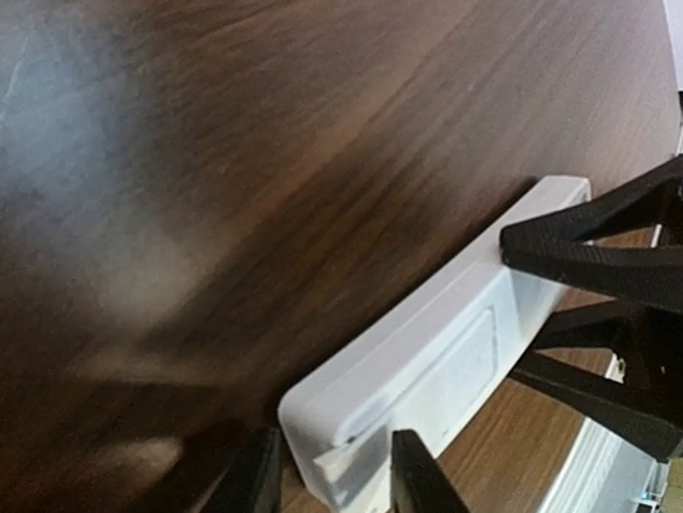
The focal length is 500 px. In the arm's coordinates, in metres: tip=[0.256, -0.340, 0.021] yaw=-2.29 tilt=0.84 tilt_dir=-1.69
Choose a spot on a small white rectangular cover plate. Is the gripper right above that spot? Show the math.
Small white rectangular cover plate: at (421, 370)
Spot straight below the gripper: (335, 450)
Offset right in the image ≈ 0.021 m
Offset up in the image ≈ 0.014 m
Image right, in the arm's axes = (cos(yaw), sin(yaw)) = (cos(-2.29), sin(-2.29)) = (-0.659, -0.752)
Image up, in the arm's axes = (-sin(yaw), cos(yaw)) = (0.752, -0.659)
Move = offset right × image right + offset up × image up = 0.021 × (-0.659, -0.752) + 0.014 × (0.752, -0.659) = (-0.003, -0.025) m
Target = tip + move = (0.256, -0.340) + (-0.003, -0.025) = (0.253, -0.365) m
Length of the move = √((-0.003)² + (-0.025)²) = 0.025 m
Lined up (within 0.02 m)? 0.025 ≥ 0.02, so no
